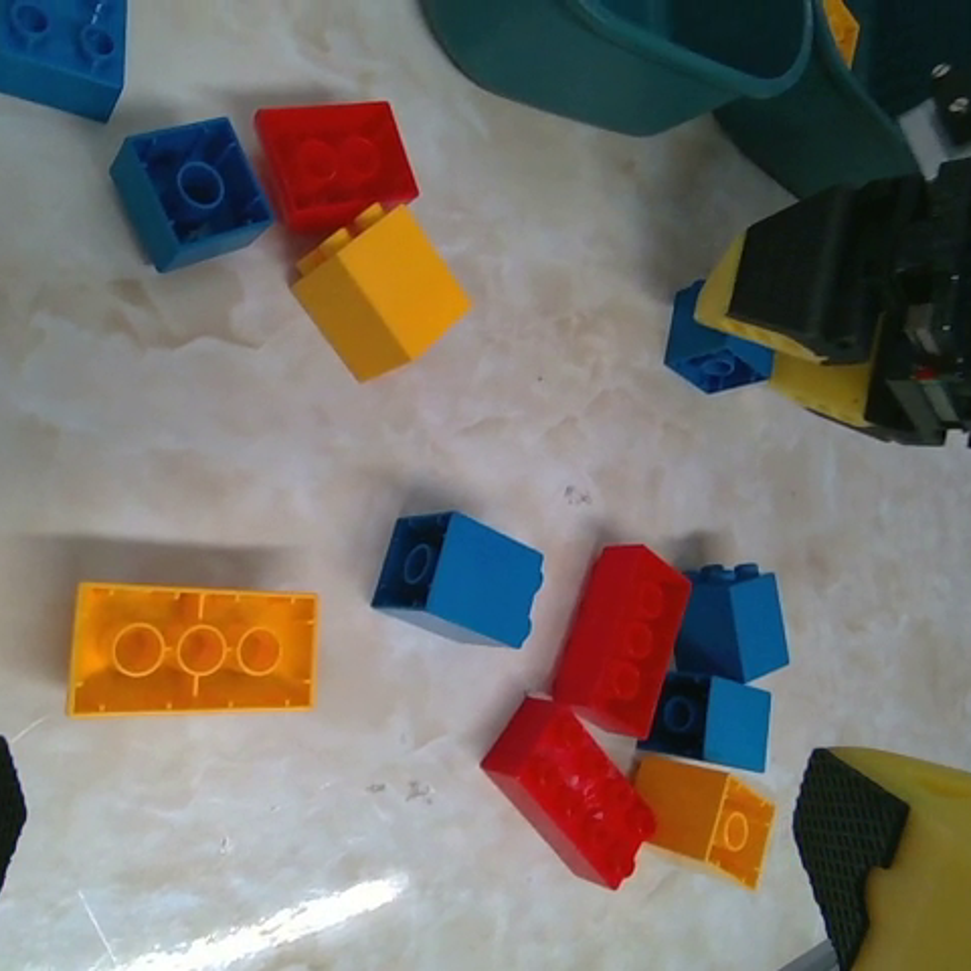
Input: Taking min over x of the image's centre point and the small orange block @ (156, 648), which would be picked, the centre or the object?
Output: the object
Input: If you listed the objects in the order a Hebrew reader scans a line, which comes first, the red block @ (547, 763) or the small orange block @ (156, 648)?
Output: the red block
